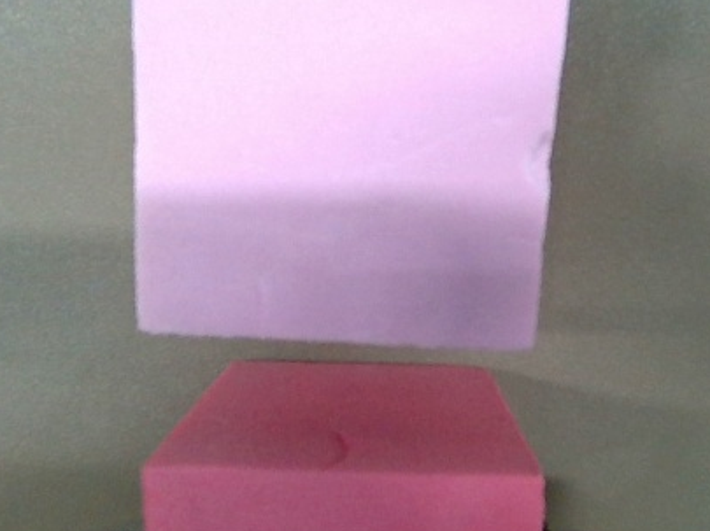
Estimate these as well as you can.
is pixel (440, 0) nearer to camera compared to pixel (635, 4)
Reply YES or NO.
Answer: YES.
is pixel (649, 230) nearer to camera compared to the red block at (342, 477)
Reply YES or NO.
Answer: NO.
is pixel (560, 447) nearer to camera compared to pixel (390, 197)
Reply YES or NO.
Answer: NO.
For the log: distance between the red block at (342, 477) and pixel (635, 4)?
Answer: Approx. 4.4 in.
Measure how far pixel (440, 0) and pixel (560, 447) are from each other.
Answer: Approx. 4.5 in.
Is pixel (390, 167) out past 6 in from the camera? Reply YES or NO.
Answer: NO.
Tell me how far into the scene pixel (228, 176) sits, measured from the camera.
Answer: Approx. 3.9 in.
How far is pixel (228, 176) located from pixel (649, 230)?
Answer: Approx. 3.8 in.
